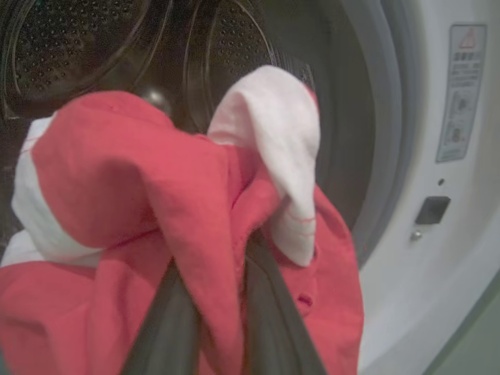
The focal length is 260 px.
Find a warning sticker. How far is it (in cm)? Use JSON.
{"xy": [466, 35], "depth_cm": 12.1}
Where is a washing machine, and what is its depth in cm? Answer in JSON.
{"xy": [434, 73], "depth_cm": 12.7}
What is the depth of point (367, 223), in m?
0.161
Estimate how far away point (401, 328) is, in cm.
20.7
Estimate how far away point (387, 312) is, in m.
0.208
